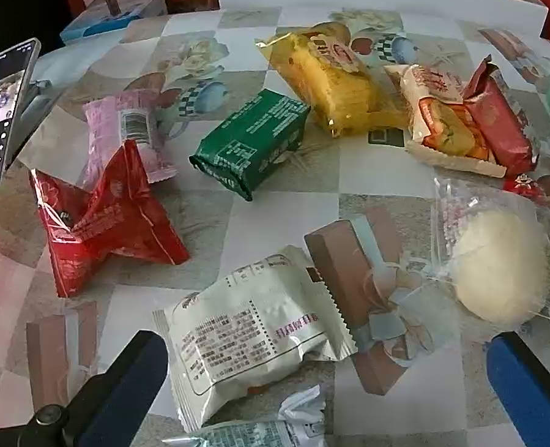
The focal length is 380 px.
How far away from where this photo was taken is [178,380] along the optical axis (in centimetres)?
16.1

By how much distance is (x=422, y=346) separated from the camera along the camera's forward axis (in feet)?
0.526

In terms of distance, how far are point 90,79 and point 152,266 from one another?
214mm

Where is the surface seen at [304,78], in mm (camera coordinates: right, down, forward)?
(17, -96, 235)

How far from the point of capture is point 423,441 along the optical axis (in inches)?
5.31

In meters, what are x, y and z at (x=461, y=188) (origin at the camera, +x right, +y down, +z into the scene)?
(0.114, -0.022, 0.210)

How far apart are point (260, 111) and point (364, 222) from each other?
9.5 cm

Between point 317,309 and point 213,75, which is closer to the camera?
point 317,309

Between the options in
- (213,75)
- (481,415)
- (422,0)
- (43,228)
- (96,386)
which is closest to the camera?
(96,386)

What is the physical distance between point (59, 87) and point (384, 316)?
1.263 ft

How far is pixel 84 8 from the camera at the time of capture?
0.508 meters

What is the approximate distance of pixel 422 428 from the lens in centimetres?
13.8

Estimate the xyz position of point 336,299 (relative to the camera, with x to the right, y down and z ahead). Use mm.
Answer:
(29, 37, 179)

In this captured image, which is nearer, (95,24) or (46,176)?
(46,176)

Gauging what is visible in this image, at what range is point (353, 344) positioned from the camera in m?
0.148

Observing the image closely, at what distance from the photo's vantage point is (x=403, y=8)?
358mm

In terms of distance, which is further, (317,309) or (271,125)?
(271,125)

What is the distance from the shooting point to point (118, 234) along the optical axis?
0.561 ft

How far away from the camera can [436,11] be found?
0.353 meters

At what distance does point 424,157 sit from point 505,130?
0.055 meters

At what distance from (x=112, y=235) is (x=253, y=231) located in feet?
0.252

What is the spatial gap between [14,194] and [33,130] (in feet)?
0.403

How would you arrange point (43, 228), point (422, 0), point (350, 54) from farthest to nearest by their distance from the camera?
point (422, 0)
point (350, 54)
point (43, 228)
